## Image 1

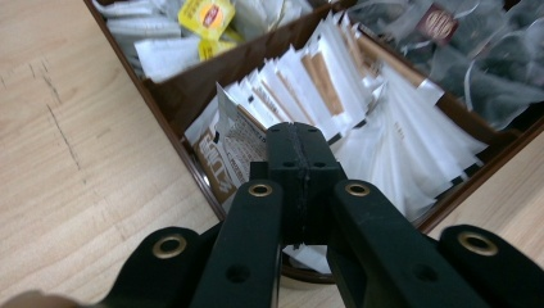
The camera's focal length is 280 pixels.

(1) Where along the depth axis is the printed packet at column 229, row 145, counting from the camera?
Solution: 14.7 centimetres.
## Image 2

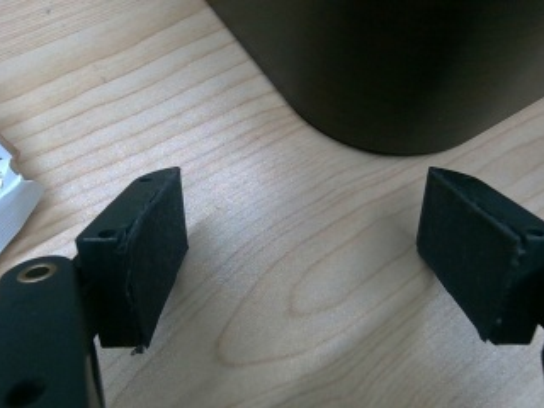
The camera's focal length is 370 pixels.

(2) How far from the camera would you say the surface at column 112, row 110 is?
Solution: 12.4 centimetres.
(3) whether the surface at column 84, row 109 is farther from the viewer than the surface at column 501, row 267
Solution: Yep.
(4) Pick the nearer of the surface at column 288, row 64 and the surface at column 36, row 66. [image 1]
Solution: The surface at column 288, row 64.
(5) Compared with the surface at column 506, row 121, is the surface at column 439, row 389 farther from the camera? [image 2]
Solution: Nope.
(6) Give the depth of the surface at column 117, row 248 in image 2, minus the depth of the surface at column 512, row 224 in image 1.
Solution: -10.0 centimetres.
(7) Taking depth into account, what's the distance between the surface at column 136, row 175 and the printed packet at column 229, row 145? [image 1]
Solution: 6.9 centimetres.
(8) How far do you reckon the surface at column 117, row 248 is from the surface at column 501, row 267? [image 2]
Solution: 6.8 centimetres.
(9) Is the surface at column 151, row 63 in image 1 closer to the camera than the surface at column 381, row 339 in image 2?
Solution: Nope.
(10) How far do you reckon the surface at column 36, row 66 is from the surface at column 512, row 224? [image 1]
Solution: 34.7 centimetres.
